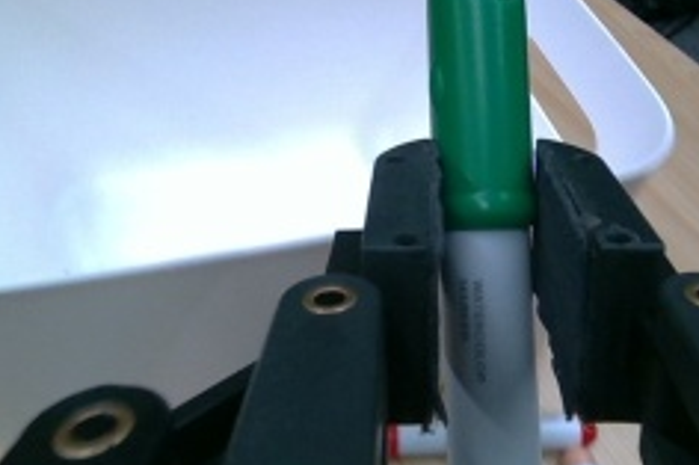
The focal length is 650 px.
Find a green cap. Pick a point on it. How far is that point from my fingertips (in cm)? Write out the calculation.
Where the fingertips would meet: pixel (482, 186), depth ~ 11.2 cm
Green cap: pixel (478, 75), depth ~ 10.1 cm
Ahead = object depth - fingertip depth = 10.1 - 11.2 = -1.1 cm
Right of the fingertips ~ -0.1 cm
Down from the fingertips ~ -1.8 cm
Total distance = sqrt(ahead**2 + right**2 + down**2) = sqrt((-1.1)**2 + (-0.1)**2 + (-1.8)**2) = 2.1 cm
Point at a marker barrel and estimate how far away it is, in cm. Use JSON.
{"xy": [490, 386], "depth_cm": 9.4}
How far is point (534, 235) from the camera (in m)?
0.10
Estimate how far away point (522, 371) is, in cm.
9.6
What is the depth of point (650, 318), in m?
0.07
